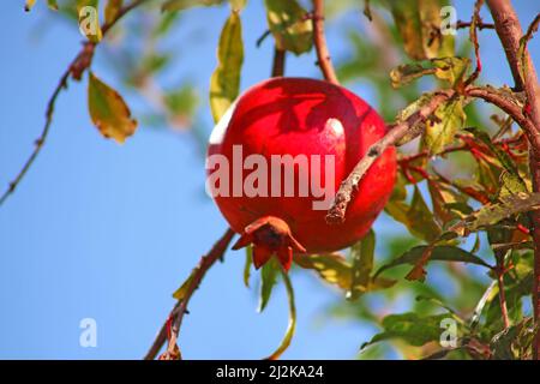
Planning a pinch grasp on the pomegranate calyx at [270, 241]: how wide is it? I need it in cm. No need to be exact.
3 centimeters
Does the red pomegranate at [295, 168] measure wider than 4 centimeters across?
yes
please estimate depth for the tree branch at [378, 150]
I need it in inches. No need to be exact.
23 inches
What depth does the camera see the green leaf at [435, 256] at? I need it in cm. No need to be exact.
73 centimeters
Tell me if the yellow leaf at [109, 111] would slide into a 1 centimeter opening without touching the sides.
no
